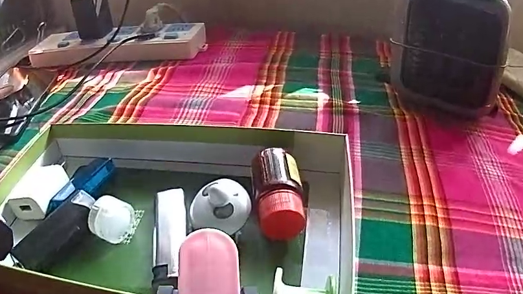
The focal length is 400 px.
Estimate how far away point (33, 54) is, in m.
0.52
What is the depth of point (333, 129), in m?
0.33
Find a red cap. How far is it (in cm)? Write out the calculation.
Location: (282, 215)
Edges: (276, 189), (286, 239)
Size in pixels = sqrt((286 - 276)^2 + (239 - 189)^2) = 51 px
Real size ≈ 3.1 cm
Distance from the camera = focal length * real size / size in pixels = 400 * 3.1 / 51 = 24.3 cm
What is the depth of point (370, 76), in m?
0.41
